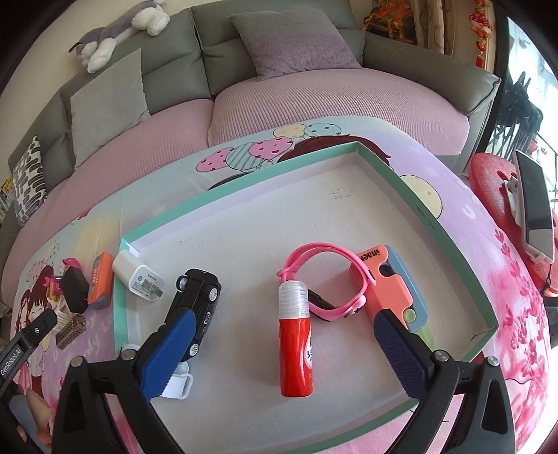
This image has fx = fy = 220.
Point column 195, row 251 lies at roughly 20.2 cm from the camera.
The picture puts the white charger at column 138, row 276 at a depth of 15.4 cm.
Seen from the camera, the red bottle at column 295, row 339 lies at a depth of 11.9 cm.
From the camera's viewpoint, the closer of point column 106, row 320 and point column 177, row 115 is point column 106, row 320.
